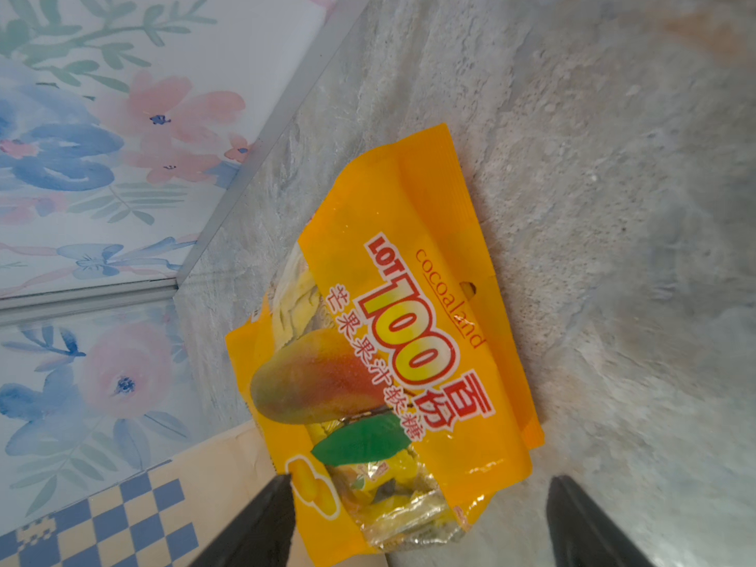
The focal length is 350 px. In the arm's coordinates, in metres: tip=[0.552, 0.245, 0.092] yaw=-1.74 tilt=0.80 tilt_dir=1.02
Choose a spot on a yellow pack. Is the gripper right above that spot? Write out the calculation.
Yellow pack: pixel (380, 372)
Where the gripper would land: (508, 433)
Offset right in the image ≈ -0.052 m
Offset up in the image ≈ 0.011 m
Image right, in the arm's axes = (cos(yaw), sin(yaw)) = (cos(-1.74), sin(-1.74)) = (-0.168, -0.986)
Image up, in the arm's axes = (-sin(yaw), cos(yaw)) = (0.986, -0.168)
Move = offset right × image right + offset up × image up = -0.052 × (-0.168, -0.986) + 0.011 × (0.986, -0.168) = (0.020, 0.049) m
New position = tip + move = (0.552, 0.245) + (0.020, 0.049) = (0.572, 0.294) m
Distance to move = √(0.020² + 0.049²) = 0.053 m
Lined up (within 0.02 m)? 0.053 ≥ 0.02, so no
